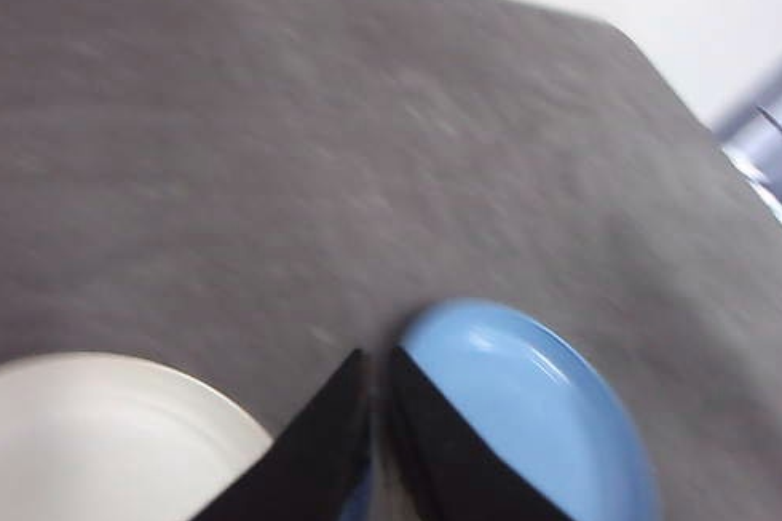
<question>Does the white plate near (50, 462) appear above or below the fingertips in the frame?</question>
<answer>Below.</answer>
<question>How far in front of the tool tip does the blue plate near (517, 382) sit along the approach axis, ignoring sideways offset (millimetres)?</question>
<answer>330 mm.</answer>
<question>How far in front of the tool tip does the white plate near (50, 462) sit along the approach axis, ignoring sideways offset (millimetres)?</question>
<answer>162 mm.</answer>
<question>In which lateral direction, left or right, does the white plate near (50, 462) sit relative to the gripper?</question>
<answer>Left.</answer>
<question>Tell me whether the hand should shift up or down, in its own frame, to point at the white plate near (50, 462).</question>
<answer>Down.</answer>
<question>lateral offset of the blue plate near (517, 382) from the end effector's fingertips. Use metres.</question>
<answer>0.097 m to the right.</answer>
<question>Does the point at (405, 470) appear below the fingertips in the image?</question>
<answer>Yes.</answer>
